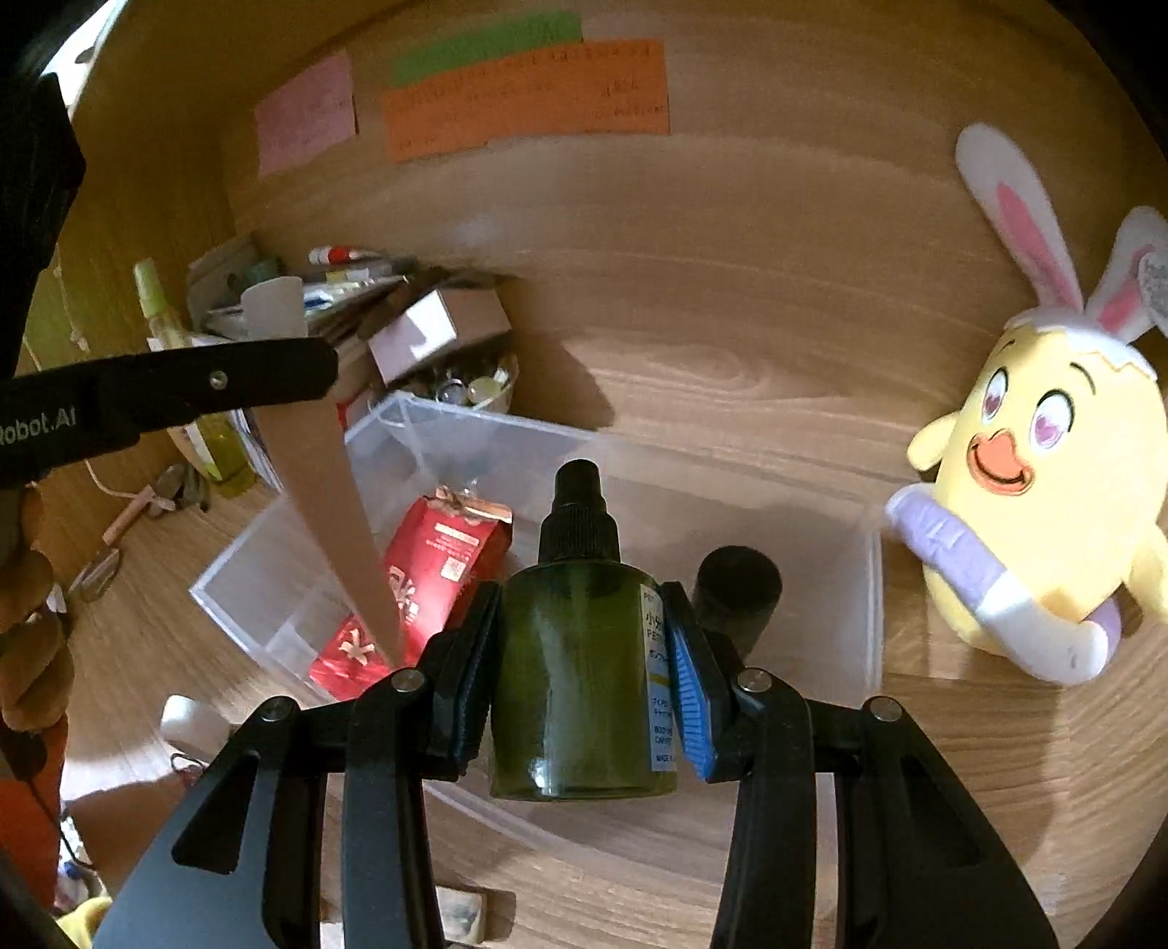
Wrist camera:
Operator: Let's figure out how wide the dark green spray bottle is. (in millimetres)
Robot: Approximately 35 millimetres
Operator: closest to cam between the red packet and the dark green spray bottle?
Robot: The dark green spray bottle
